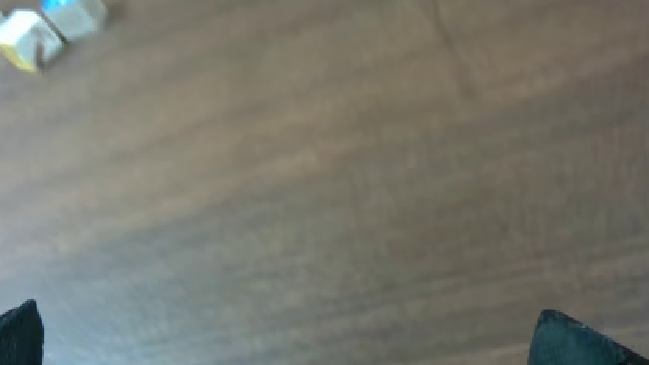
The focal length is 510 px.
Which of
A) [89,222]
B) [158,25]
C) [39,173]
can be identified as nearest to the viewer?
[89,222]

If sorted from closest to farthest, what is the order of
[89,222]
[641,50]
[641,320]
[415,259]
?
1. [641,320]
2. [415,259]
3. [641,50]
4. [89,222]

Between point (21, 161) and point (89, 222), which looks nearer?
point (89, 222)

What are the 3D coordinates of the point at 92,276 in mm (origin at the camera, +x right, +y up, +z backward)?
(-107, -43, -228)

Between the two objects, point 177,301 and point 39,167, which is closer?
point 177,301

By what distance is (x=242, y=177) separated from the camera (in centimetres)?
23.7

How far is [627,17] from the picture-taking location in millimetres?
224

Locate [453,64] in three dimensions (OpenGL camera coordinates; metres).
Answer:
(0.060, 0.055, -0.239)

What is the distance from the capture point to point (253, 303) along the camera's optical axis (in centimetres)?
19.8

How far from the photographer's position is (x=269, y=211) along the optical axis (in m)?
0.221

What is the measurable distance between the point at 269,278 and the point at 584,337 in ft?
0.441

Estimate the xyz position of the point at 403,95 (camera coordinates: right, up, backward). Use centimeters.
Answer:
(3.6, 4.0, -23.6)

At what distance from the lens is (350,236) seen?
20.3cm

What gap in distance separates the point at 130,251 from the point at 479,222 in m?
0.152

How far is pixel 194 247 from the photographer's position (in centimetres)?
22.2

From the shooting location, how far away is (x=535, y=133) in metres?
0.205

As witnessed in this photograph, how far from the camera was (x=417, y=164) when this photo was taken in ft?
0.699

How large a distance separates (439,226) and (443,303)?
29 mm

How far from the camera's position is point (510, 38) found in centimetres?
23.7

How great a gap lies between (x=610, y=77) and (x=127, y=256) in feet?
0.725

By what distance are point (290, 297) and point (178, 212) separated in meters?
0.075

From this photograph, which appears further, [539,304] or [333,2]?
[333,2]
